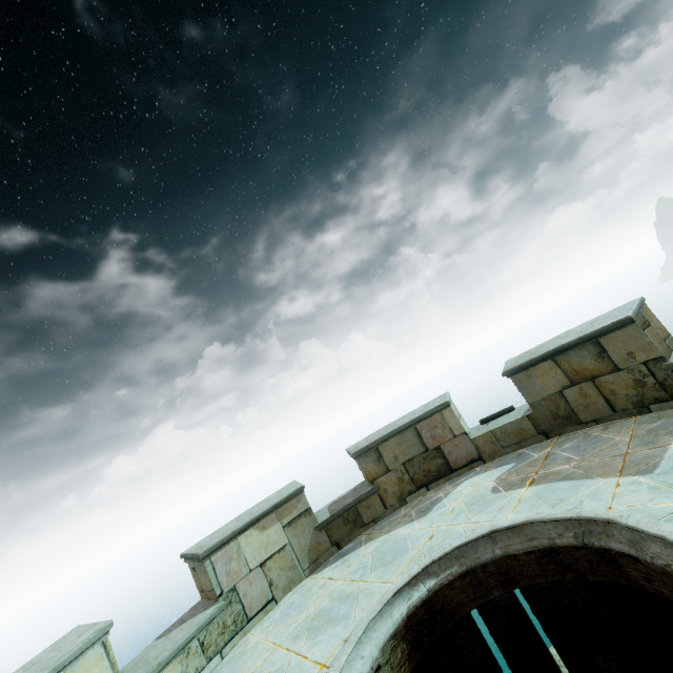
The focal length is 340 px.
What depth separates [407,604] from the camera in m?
4.07

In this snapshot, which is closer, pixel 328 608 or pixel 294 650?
pixel 294 650

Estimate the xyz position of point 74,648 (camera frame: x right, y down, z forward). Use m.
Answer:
(-2.97, 3.53, 3.81)

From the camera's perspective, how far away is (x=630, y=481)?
12.4 ft

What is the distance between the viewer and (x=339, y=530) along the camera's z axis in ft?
22.2

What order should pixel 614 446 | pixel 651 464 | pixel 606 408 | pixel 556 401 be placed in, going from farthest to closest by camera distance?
pixel 556 401 > pixel 606 408 > pixel 614 446 > pixel 651 464

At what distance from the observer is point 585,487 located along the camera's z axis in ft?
13.6

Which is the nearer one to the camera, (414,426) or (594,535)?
(594,535)

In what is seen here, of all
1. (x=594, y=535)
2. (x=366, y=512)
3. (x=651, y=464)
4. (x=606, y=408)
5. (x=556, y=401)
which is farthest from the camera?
(x=366, y=512)

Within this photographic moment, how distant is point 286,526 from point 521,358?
555 cm

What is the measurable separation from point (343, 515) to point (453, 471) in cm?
245

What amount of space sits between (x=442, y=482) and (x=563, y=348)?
3.54 meters

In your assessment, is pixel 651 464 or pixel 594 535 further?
pixel 651 464

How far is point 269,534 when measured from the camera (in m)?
6.27

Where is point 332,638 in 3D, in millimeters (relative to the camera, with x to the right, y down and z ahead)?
(-44, 3597, 4004)

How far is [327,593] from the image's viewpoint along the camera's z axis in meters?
5.17

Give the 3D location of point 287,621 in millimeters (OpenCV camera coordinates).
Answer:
(-727, 4246, 5004)

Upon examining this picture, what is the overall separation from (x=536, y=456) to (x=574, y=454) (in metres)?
0.75

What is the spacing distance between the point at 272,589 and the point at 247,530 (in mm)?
1054

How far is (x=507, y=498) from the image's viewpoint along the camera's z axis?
4.93m

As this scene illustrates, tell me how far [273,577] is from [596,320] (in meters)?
7.07

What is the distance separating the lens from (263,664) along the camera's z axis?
14.1 feet

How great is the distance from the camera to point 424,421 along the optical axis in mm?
7227
